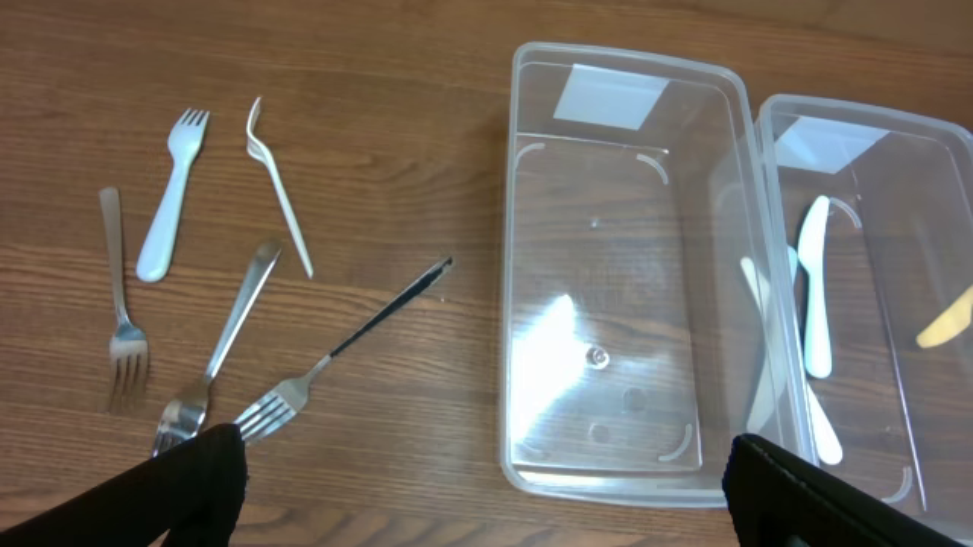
The metal fork at (282, 403) and the thin white plastic fork at (259, 151), which one is more close to the robot fingers? The metal fork.
